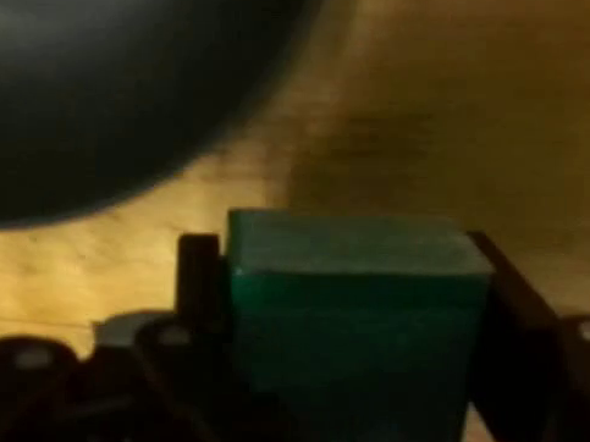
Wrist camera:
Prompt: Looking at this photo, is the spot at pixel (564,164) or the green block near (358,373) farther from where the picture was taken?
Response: the spot at pixel (564,164)

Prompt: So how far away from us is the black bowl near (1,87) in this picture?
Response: 237 mm

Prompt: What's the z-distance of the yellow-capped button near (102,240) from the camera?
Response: not visible

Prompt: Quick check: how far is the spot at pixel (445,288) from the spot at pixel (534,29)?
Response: 114 mm

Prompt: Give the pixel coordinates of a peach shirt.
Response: peach shirt not visible

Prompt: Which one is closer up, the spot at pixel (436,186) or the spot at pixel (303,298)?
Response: the spot at pixel (303,298)

